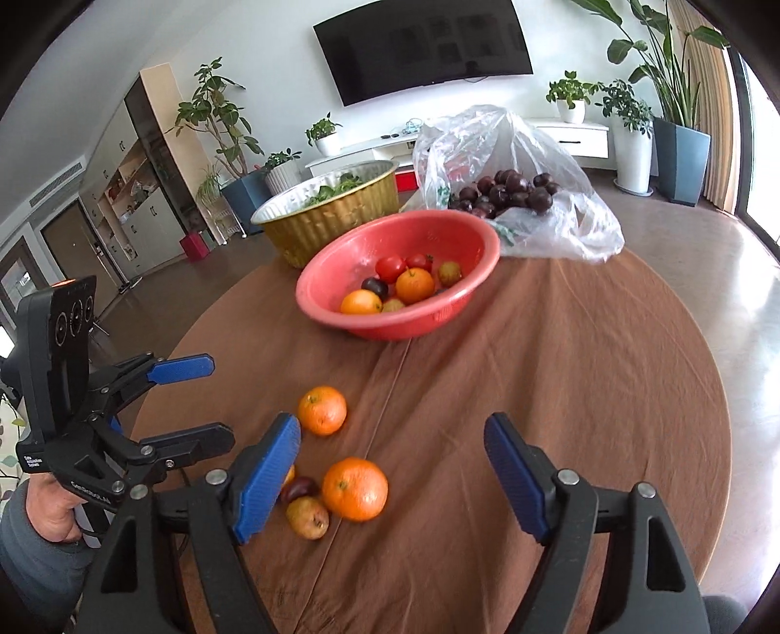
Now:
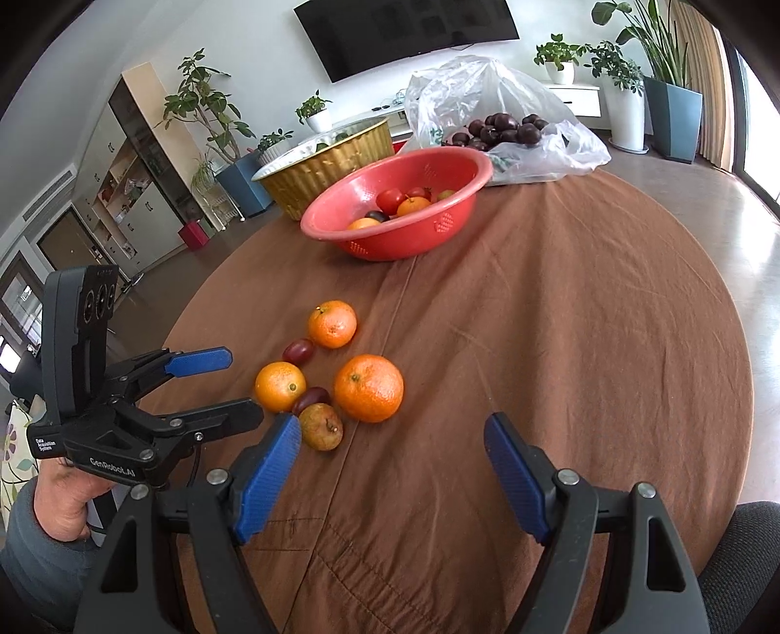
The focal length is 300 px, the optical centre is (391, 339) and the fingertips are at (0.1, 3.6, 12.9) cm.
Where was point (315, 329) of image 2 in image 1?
[304, 417]
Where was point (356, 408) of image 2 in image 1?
[341, 511]
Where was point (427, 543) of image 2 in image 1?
[400, 627]
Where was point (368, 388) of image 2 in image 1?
[354, 495]
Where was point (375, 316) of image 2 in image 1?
[365, 404]
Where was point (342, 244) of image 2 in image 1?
[338, 327]
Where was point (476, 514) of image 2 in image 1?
[445, 608]
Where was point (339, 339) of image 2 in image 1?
[328, 429]
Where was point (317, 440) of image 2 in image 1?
[304, 532]
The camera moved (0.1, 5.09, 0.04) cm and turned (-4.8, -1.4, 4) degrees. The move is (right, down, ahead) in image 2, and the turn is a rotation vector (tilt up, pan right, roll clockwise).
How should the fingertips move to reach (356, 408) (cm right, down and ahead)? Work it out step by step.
Same point in image 1: (341, 511)
Lens distortion: too large to triangulate
Estimated depth: about 15.9 cm
Right of the camera = (x - centre x) * depth / focal length = (356 - 391) * 15.9 / 300 = -1.9 cm
Down from the camera = (y - centre y) * depth / focal length = (408 - 339) * 15.9 / 300 = 3.7 cm
From the fingertips = (right, down, depth) - fingertips = (-1.9, 3.7, 15.9) - (0.1, 3.6, 12.9) = (-2.0, 0.1, 3.0) cm
If I closed now, would that point be between the fingertips? no
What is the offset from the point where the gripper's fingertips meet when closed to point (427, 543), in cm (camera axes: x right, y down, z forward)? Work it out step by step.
Same point in image 1: (400, 627)
Lens distortion: too large to triangulate
Estimated depth: about 12.1 cm
Right of the camera: about 1.8 cm
Down from the camera: about 10.0 cm
From the fingertips = (right, down, depth) - fingertips = (1.8, 10.0, 12.1) - (0.1, 3.6, 12.9) = (1.7, 6.4, -0.8) cm
If I closed now, would that point be between the fingertips? no
